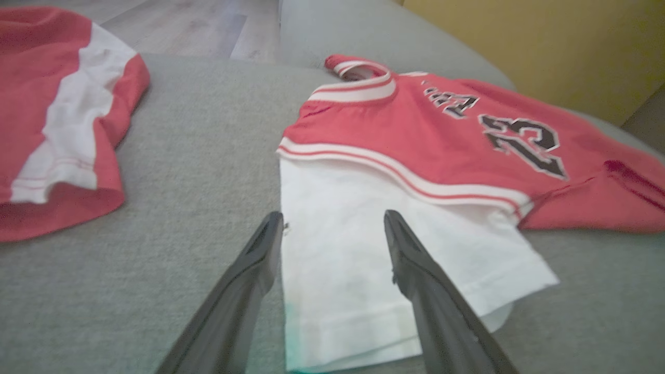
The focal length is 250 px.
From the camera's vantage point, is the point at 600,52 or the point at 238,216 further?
the point at 600,52

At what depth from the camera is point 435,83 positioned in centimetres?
30.2

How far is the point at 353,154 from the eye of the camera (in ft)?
0.555

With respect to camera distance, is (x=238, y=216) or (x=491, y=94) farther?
(x=491, y=94)

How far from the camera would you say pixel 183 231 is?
4.87 inches

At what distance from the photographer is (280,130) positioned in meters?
0.194

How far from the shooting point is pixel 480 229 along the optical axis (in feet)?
0.458

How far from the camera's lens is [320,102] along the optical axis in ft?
0.689

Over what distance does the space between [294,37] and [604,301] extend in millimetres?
713

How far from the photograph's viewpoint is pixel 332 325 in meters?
0.108

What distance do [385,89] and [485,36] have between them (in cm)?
81.2

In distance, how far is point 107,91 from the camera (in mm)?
180

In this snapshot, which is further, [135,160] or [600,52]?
[600,52]

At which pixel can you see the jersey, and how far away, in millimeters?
(468, 141), 184 millimeters

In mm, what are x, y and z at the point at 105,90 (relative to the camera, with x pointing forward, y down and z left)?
(171, -75, 159)

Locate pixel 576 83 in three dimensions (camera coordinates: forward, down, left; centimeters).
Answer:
(55.6, -26.5, -56.4)

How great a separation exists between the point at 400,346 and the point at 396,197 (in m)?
0.083

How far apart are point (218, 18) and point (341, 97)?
200.9cm
